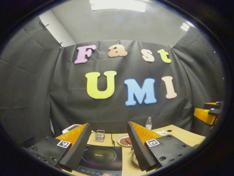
I'm trying to figure out if the point at [101, 133] or the point at [157, 127] is closer to the camera. Which? Use a full sentence.
Between the point at [101, 133] and the point at [157, 127], the lens is nearest to the point at [101, 133].
From where this photo was taken, how far away is the point at [121, 122]? Measure in metres. Use a full sentence.
In this image, the depth of the point at [121, 122] is roughly 0.759 m.
how far apart the point at [157, 127] and the point at [73, 66]
Measure in metres. Use a full sentence.
distance from the point at [157, 127] to the point at [73, 66] is roughly 1.358 m
Depth of the point at [125, 105] from the viewer? Measure in metres. Use a full sentence.
The z-distance from the camera to the point at [125, 105] is 0.801 m.
How far would I have to move to get from the point at [101, 133] to the point at [78, 92] in a straight line? Measure in metres. Use a full sentence.
The real-world distance between the point at [101, 133] and the point at [78, 92] is approximately 0.543 m.
How far does the point at [78, 92] lie from the point of view of this shot? Measure in metres. Use a full sentence.
The point at [78, 92] has a depth from the camera of 0.778 m.
is the point at [84, 76] further away than 0.5 m from cam
Yes.
Report the point-to-point distance between the point at [125, 105] and the point at [121, 122]. Measure in metres. Use a full sentence.
The point at [125, 105] and the point at [121, 122] sit about 0.222 m from each other.
